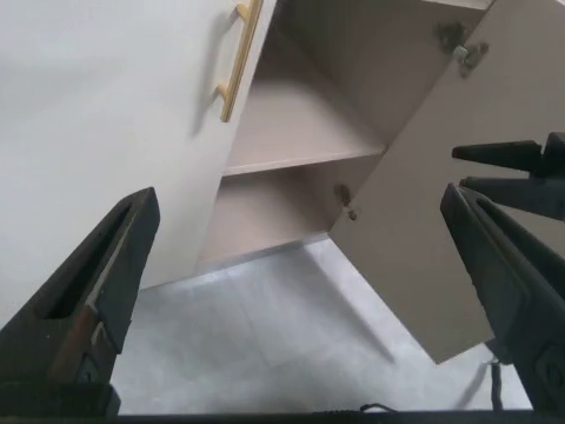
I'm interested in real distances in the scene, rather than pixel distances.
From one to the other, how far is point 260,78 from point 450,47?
35.6 centimetres

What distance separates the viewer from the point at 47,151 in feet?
1.297

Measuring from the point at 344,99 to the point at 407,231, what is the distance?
0.318m

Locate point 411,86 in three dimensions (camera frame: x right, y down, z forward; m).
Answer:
(0.238, -0.232, 0.716)

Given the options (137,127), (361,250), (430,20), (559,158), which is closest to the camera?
(559,158)

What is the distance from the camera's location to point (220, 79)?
1.437 feet

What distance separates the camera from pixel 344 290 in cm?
103.2

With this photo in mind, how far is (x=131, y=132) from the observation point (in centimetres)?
43.2

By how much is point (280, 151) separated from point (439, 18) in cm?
34.5

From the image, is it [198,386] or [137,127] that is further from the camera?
[198,386]

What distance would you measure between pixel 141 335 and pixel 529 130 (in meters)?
0.784

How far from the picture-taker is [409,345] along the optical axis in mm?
1021

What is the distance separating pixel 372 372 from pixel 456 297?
1.011 ft

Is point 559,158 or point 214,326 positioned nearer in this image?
point 559,158

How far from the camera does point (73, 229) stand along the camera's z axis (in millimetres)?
514

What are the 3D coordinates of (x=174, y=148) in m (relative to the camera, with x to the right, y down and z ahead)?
(-0.138, -0.080, 0.488)

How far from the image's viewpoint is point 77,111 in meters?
0.376

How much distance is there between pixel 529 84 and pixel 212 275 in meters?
0.710

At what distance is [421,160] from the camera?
28.60 inches

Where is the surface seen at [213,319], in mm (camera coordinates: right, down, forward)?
(-155, 241, 850)

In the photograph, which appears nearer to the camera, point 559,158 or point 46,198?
point 559,158

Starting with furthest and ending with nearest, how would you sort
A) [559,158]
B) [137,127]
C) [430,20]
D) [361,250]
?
[361,250] > [430,20] > [137,127] > [559,158]

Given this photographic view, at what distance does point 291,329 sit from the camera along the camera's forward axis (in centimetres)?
91.0
